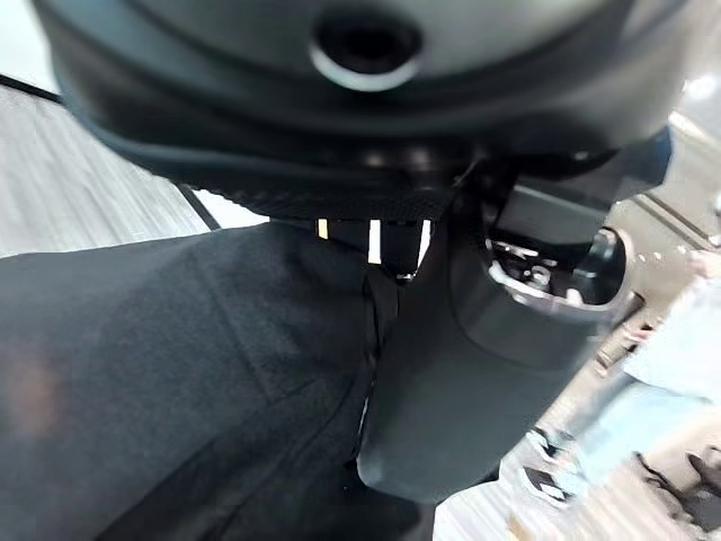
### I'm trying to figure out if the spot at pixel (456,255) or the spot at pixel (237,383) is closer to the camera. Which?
The spot at pixel (456,255).

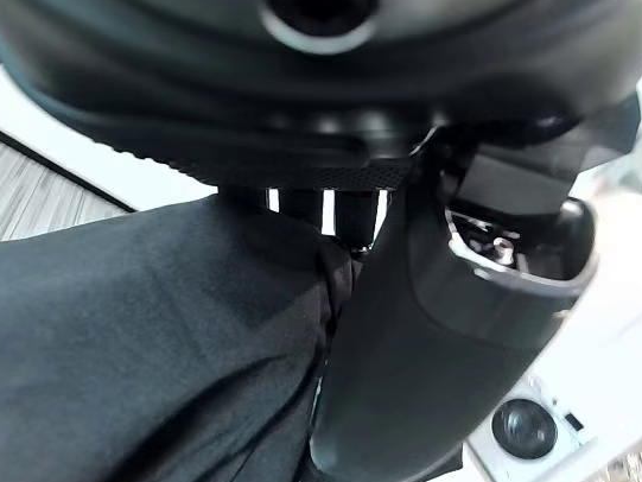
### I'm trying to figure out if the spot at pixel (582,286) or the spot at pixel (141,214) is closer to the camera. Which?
The spot at pixel (582,286).

